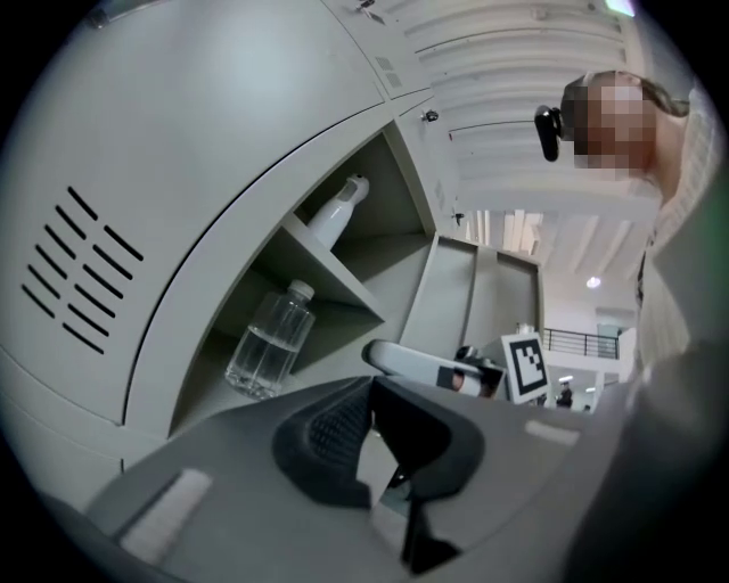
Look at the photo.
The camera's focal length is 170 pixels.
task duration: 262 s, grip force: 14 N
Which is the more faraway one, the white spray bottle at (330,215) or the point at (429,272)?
point at (429,272)
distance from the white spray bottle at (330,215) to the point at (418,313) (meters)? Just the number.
0.228
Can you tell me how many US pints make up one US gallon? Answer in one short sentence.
One US gallon is 8 US pints.
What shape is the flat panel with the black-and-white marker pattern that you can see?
Square
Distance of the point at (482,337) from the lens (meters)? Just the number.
0.248
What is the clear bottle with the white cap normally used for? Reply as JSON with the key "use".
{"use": "holding liquid"}
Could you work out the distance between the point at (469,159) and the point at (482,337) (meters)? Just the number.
1.666
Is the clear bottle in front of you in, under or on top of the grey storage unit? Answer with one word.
In
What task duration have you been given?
Your task duration is 262 s.
